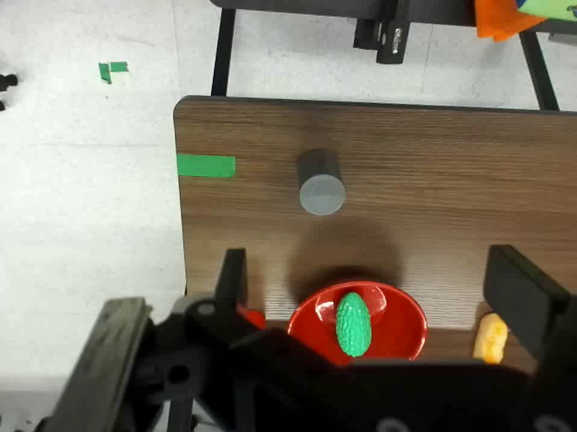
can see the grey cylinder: Yes.
